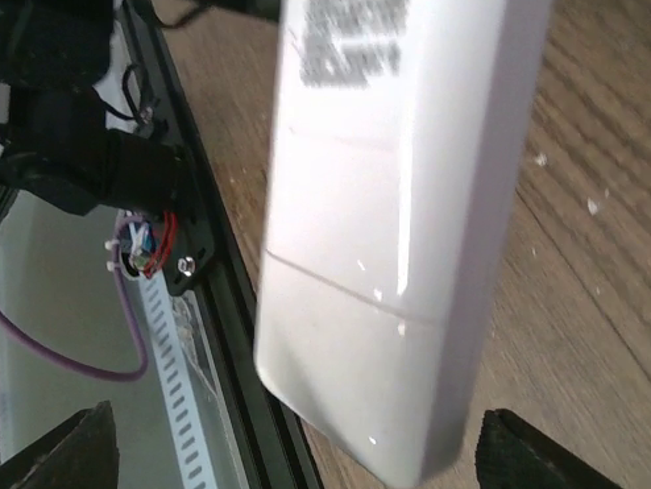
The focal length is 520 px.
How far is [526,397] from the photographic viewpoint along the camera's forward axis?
8.93 inches

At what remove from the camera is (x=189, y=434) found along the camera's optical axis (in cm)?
38.0

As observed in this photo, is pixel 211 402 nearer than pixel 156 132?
Yes

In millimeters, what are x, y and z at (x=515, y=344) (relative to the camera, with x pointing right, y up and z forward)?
(86, -45, 234)

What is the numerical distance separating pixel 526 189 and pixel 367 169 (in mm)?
179

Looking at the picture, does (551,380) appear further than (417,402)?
Yes

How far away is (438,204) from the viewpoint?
79 millimetres

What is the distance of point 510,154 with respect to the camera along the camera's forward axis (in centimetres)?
8.0

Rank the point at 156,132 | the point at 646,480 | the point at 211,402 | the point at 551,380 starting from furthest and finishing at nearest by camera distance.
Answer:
the point at 156,132, the point at 211,402, the point at 551,380, the point at 646,480

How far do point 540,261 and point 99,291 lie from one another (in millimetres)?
443

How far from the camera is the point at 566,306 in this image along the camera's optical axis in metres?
0.223

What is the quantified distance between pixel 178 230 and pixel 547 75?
0.291 meters

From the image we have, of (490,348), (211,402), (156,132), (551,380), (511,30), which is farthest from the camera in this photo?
(156,132)

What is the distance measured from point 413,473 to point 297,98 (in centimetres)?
7.3

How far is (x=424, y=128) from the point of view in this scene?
0.078 m

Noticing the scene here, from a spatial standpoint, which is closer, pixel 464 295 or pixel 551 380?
pixel 464 295

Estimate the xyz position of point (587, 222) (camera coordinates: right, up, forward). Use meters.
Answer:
(0.112, 0.010, 0.223)

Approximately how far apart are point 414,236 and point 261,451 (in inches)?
11.35

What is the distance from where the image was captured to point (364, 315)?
0.299ft

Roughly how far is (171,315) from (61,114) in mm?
175

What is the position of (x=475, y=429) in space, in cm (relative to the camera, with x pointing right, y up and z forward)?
(7.0, -8.6, 24.0)

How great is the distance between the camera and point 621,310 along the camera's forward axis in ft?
0.684

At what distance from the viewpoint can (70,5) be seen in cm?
21.9
